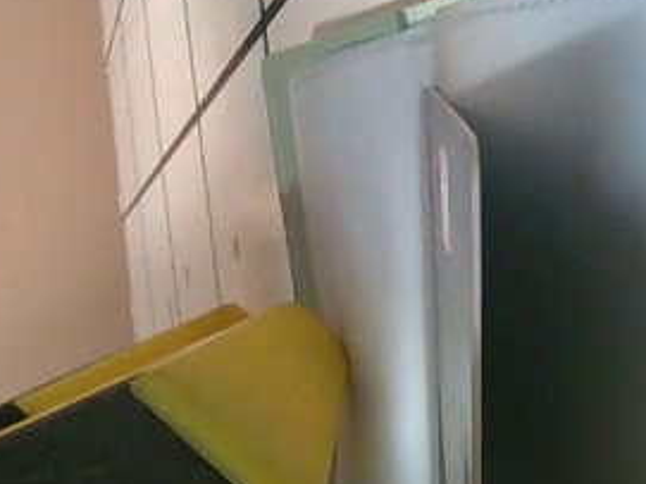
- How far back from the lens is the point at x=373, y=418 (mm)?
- Estimated at 153 millimeters.
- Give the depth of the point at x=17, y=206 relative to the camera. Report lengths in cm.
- About 66.8 centimeters.
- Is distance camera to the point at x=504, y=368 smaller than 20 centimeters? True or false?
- True.
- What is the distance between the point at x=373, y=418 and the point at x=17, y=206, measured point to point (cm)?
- Best guess: 55.9 centimeters.
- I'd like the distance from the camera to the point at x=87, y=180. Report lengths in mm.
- About 677 millimeters from the camera.
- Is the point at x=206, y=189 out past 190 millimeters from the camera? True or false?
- True.
